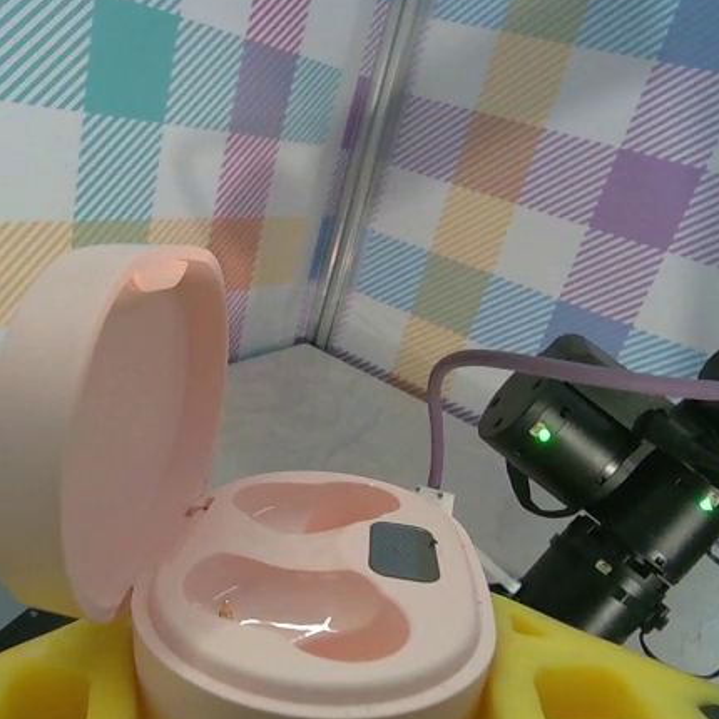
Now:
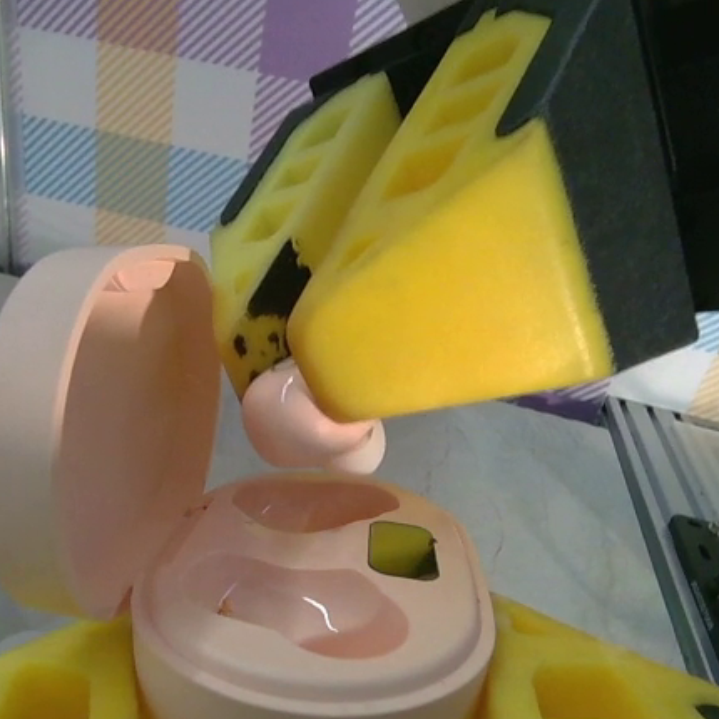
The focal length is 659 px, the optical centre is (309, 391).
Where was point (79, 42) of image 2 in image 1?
[435, 183]
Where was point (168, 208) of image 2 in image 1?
[474, 325]
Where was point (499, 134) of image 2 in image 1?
out of view
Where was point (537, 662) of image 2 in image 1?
on the gripper
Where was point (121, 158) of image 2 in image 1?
[444, 277]
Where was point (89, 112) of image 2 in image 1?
[428, 237]
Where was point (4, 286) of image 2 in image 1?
[324, 362]
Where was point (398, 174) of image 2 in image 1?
out of view
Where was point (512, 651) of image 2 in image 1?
on the gripper
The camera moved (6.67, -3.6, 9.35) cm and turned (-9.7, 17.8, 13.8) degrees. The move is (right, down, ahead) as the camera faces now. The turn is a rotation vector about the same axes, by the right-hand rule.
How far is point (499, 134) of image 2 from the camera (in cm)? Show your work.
Match in image 1: out of view, so can't triangulate
Depth ≈ 7.6 cm
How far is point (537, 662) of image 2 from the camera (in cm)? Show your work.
Match in image 1: it moves with the camera, so can't triangulate
Depth ≈ 6.7 cm
